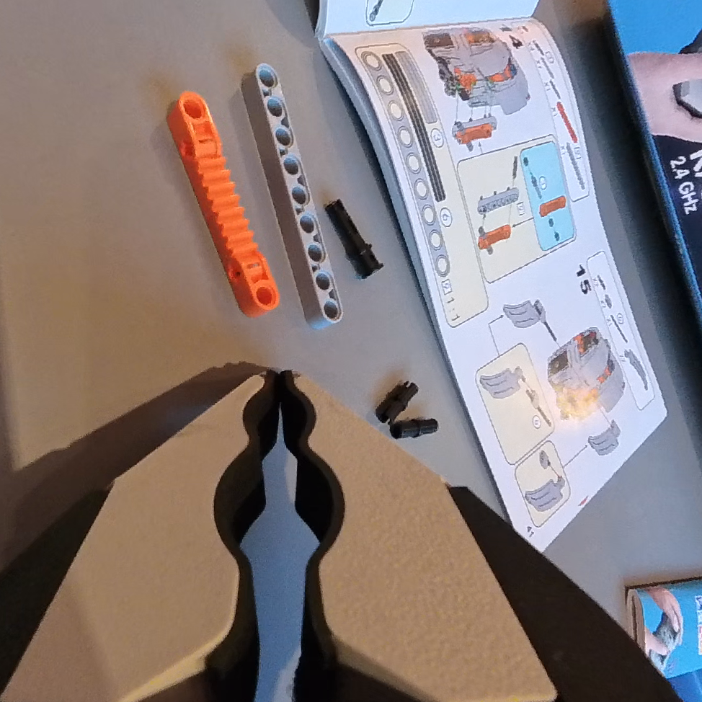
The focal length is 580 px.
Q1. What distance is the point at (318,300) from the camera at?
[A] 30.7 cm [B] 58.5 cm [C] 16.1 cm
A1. [C]

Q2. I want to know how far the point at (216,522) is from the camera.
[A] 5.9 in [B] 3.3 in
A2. [B]

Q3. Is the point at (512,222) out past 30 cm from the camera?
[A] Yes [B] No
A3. [B]

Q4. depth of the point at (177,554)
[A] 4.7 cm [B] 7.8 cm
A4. [B]

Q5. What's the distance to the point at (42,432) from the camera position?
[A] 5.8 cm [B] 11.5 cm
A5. [B]

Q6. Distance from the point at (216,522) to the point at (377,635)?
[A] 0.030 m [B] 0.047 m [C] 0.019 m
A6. [A]

